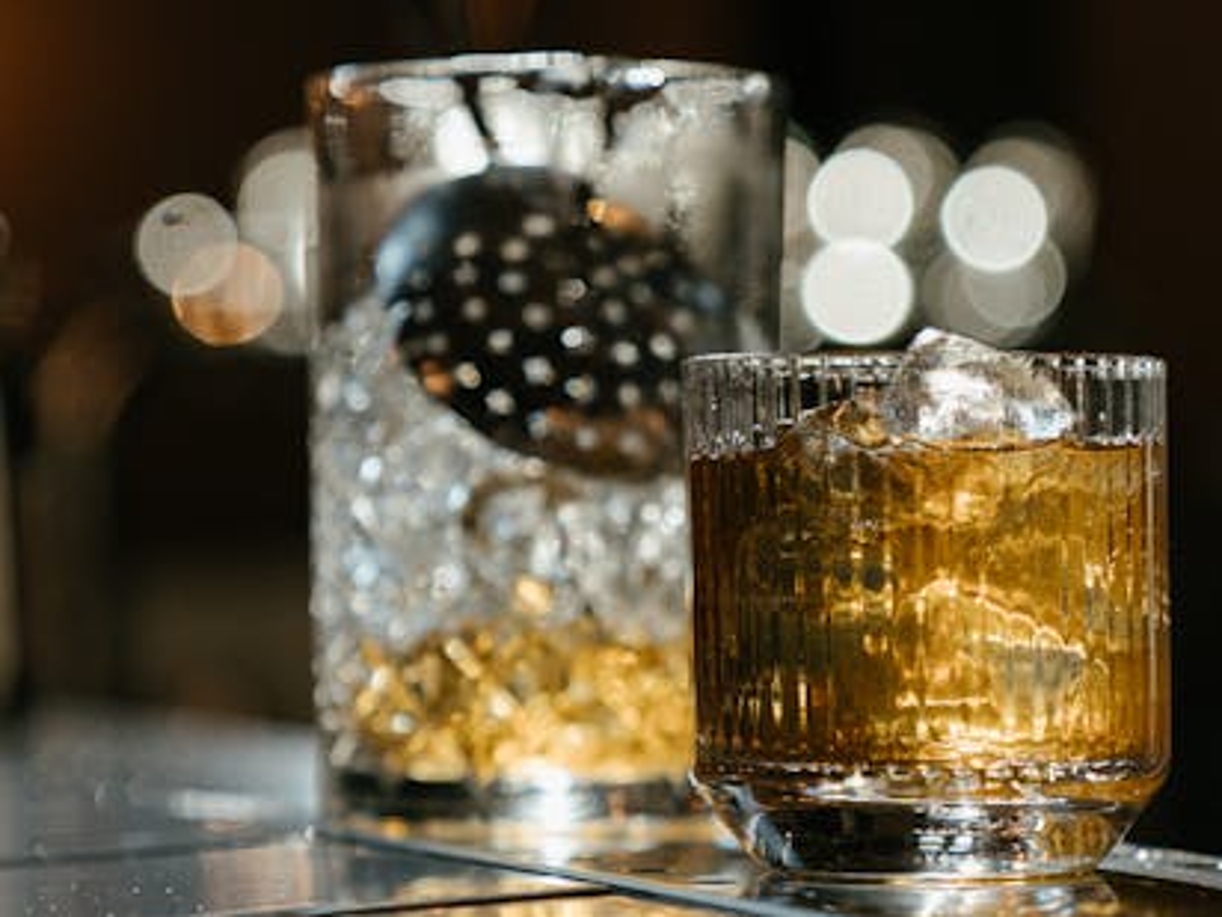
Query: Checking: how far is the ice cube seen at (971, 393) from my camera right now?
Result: 80.4 cm.
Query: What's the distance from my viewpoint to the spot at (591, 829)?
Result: 92.3 cm.
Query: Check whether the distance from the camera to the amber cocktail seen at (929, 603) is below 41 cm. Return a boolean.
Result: False
